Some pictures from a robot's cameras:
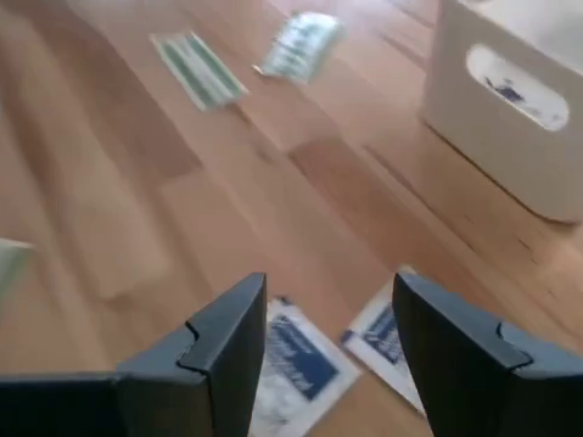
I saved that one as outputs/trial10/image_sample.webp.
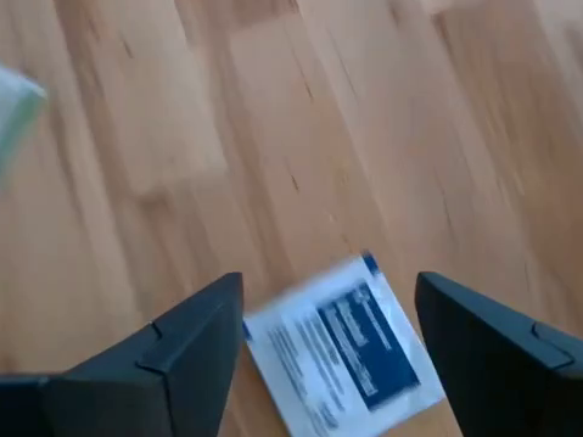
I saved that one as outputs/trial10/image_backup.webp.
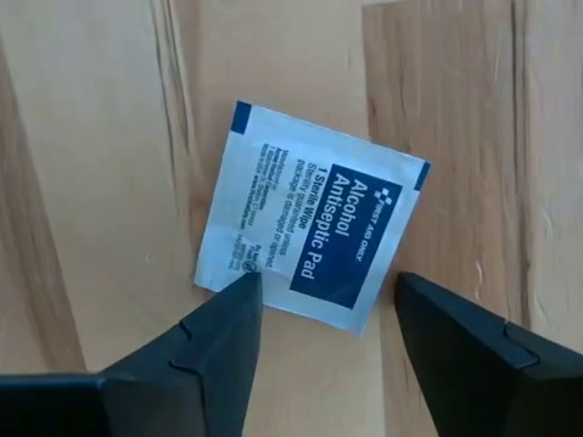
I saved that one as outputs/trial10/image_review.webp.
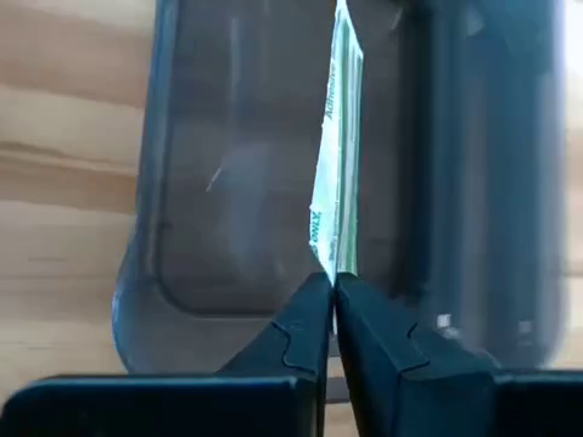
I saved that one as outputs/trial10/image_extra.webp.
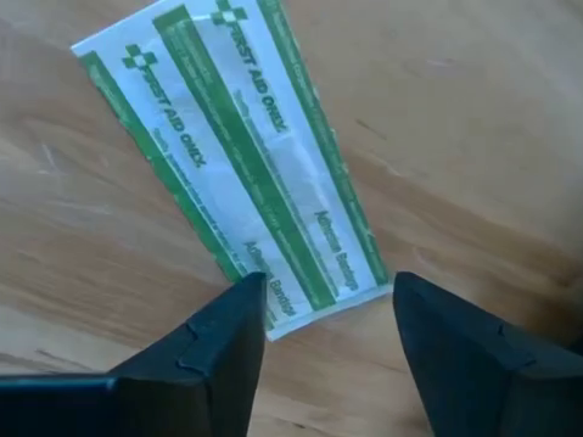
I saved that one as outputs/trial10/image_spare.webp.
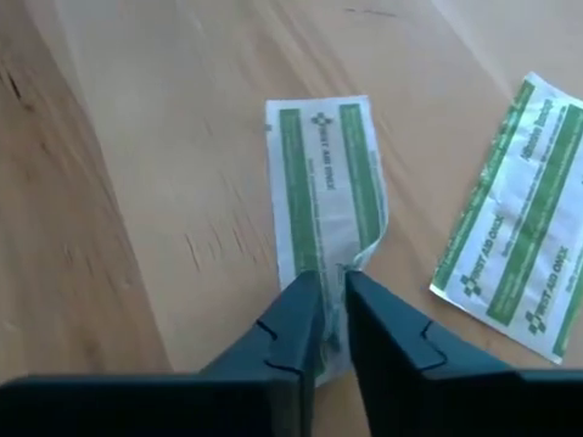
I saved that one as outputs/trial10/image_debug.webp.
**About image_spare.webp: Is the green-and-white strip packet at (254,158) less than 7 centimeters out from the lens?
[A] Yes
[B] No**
B

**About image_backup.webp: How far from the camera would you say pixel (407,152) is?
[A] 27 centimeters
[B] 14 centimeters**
B

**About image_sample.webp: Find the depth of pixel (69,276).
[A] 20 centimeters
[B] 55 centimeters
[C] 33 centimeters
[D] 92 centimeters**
A

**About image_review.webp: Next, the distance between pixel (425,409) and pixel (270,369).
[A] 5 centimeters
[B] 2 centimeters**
A

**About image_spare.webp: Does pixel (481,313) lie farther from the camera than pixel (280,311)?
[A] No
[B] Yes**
A

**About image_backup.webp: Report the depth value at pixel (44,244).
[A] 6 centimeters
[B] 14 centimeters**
B

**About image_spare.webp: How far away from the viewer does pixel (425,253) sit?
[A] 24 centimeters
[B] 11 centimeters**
B

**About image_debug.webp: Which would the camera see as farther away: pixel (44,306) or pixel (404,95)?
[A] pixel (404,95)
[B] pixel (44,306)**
A

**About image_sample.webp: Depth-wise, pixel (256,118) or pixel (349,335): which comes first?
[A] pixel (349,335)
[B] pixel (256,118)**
A

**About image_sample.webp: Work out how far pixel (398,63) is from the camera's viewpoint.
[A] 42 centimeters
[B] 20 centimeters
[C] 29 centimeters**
C

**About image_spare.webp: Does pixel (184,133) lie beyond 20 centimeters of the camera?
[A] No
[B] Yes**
A

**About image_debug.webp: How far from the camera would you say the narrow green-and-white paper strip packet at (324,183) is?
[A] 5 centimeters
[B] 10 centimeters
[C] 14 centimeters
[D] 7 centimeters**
B

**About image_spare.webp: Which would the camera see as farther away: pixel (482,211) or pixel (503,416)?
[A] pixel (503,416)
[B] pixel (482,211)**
B

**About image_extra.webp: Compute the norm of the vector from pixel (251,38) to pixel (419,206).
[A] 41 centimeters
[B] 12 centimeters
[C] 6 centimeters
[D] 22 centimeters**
B

